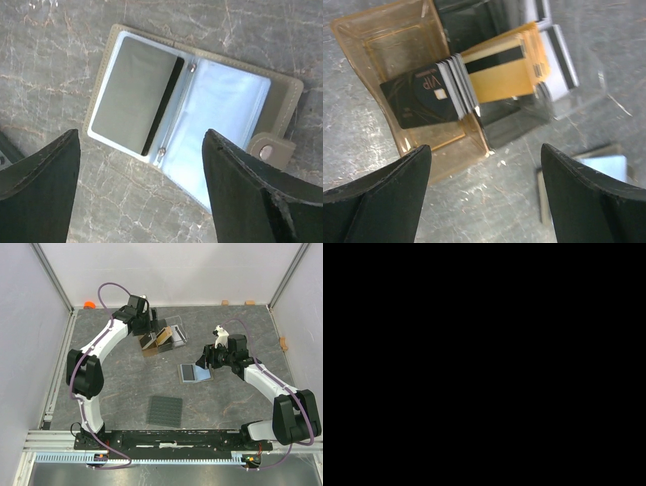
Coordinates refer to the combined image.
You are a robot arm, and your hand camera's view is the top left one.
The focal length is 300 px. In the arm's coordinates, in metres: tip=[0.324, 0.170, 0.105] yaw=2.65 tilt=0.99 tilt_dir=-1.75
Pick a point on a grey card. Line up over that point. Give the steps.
Grey card: pixel (132, 94)
Going straight down, the gripper lands at: (190, 125)
Gap right in the image ≈ -0.047 m
Gap up in the image ≈ 0.025 m
Image right, in the arm's axes = (cos(yaw), sin(yaw)) = (cos(2.65), sin(2.65)) = (-0.882, 0.472)
Image up, in the arm's axes = (-sin(yaw), cos(yaw)) = (-0.472, -0.882)
Move = gap right × image right + gap up × image up = -0.047 × (-0.882, 0.472) + 0.025 × (-0.472, -0.882) = (0.030, -0.044) m
New position = tip + move = (0.324, 0.170) + (0.030, -0.044) = (0.354, 0.126) m
Length of the move = √(0.030² + (-0.044)²) = 0.053 m
Lined up before moving (within 0.02 m)? 0.053 ≥ 0.02, so no
